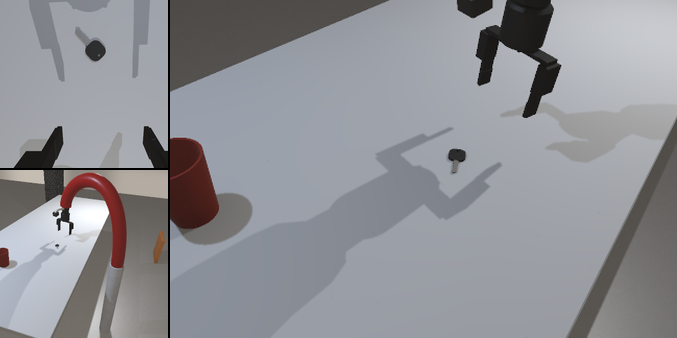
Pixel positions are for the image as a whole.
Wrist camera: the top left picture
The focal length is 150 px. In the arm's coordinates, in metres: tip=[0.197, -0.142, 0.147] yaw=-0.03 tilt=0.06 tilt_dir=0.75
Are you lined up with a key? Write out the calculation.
Key: at (92, 47)
Spot straight below the gripper: (101, 113)
Gap right in the image ≈ -0.013 m
Gap up in the image ≈ 0.104 m
Image right, in the arm's axes = (cos(yaw), sin(yaw)) = (cos(-0.03), sin(-0.03)) = (1.000, -0.030)
Image up, in the arm's axes = (-sin(yaw), cos(yaw)) = (0.030, 1.000)
Move = gap right × image right + gap up × image up = -0.013 × (1.000, -0.030) + 0.104 × (0.030, 1.000) = (-0.010, 0.104) m
Goal = tip + move = (0.197, -0.142) + (-0.010, 0.104) = (0.187, -0.038) m
Distance to move = √((-0.010)² + 0.104²) = 0.104 m
Lined up (within 0.02 m)? 0.104 ≥ 0.02, so no
